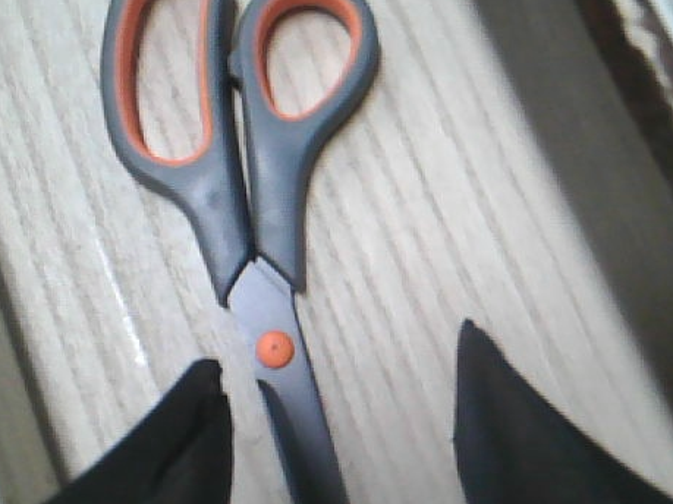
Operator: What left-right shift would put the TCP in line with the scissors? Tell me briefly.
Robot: 2.6 centimeters to the left, more or less.
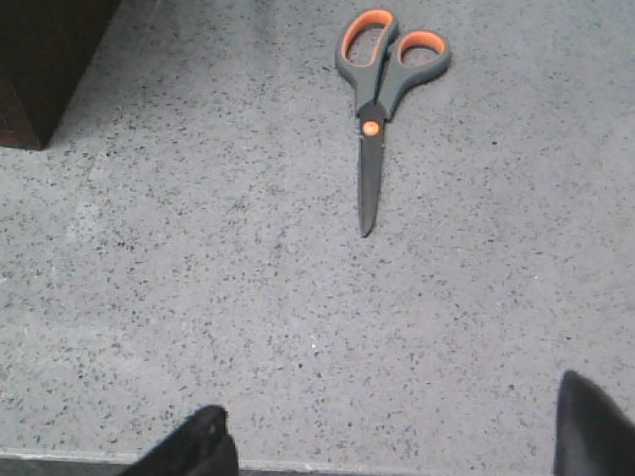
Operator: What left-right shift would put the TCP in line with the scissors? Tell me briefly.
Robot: 1.1 centimeters to the left, more or less.
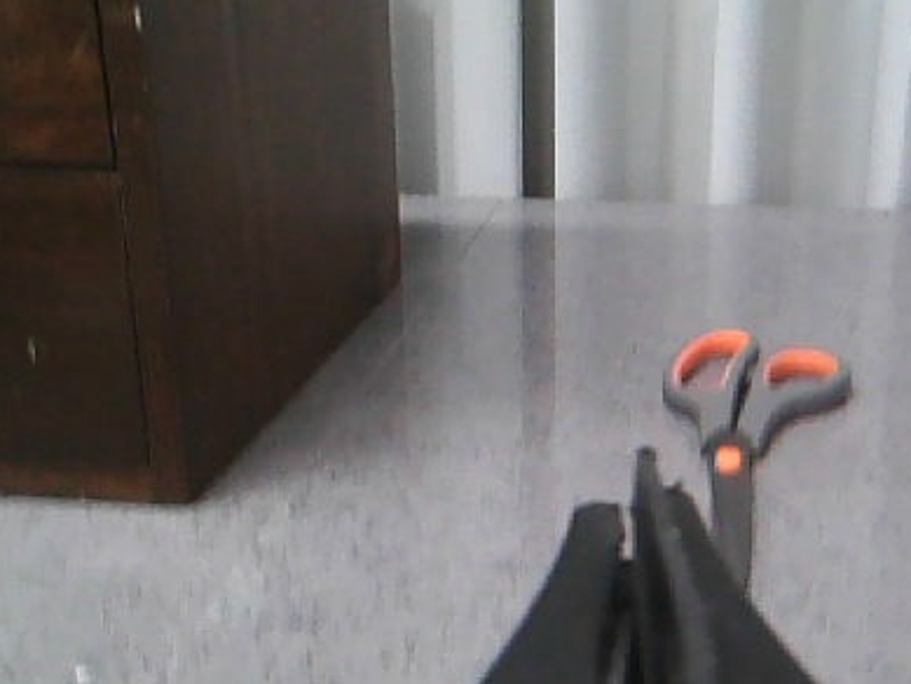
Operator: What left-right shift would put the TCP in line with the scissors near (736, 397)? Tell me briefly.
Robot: 4.3 centimeters to the right, more or less.
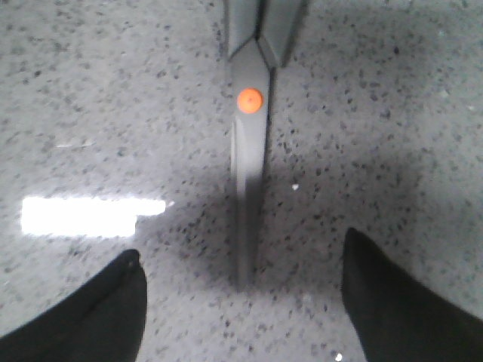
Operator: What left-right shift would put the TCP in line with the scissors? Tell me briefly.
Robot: 0.5 centimeters to the right, more or less.
